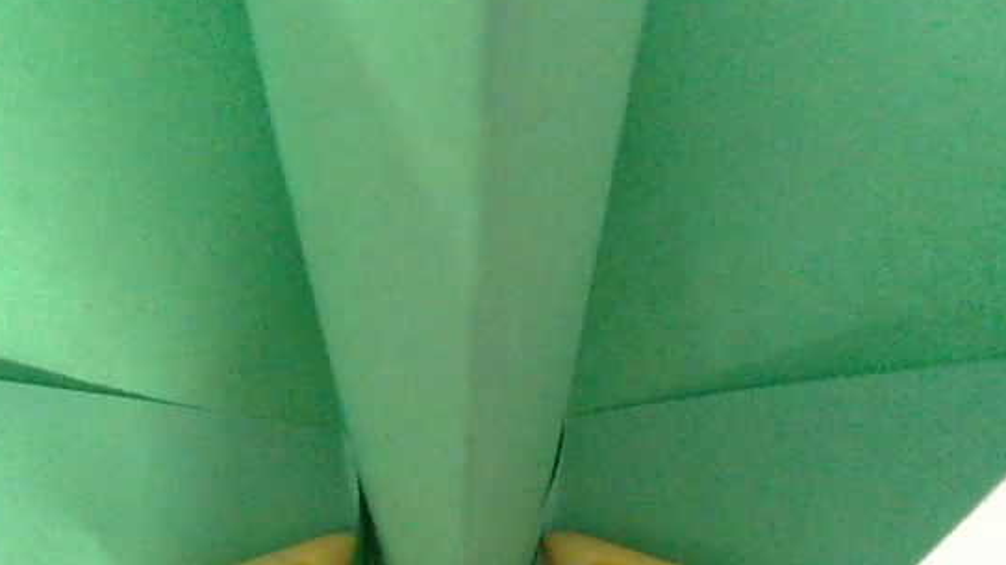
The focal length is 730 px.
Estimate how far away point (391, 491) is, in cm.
7.6
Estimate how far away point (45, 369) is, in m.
0.079
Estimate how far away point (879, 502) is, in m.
0.083
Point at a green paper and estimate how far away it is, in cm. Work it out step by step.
Position in the image: (804, 493)
Endpoints: (579, 531), (997, 482)
Apparent size = √((997 - 579)² + (531 - 482)²) = 421 px
Real size ≈ 4.7 cm
Depth = focal length · real size / apparent size = 730 · 4.7 / 421 = 8.1 cm
